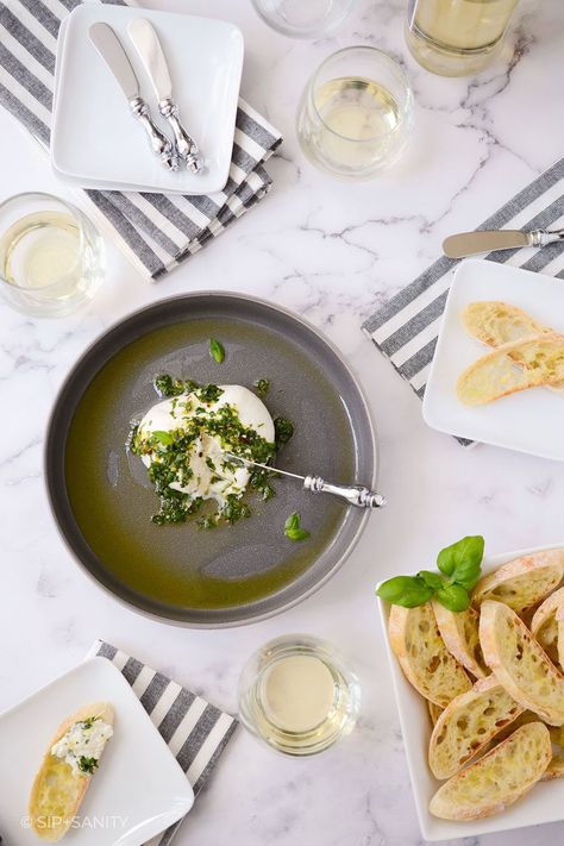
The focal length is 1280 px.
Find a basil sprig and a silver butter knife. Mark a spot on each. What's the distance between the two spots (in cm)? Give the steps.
Basil sprig: pixel (442, 582), depth: about 96.2 cm
Silver butter knife: pixel (323, 486), depth: about 101.5 cm
Gap across the image: about 11.2 cm
Depth gap = 101.5 - 96.2 = 5.3 cm
Total distance = sqrt(gap across the image^2 + depth gap^2) = sqrt(11.2^2 + 5.3^2) = 12.4 cm
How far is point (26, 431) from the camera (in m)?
1.07
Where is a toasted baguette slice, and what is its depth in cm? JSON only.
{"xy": [496, 777], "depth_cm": 96.3}
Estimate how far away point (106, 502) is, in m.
1.04
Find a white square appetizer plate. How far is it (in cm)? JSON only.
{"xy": [111, 120], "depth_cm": 105.6}
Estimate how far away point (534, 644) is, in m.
0.97
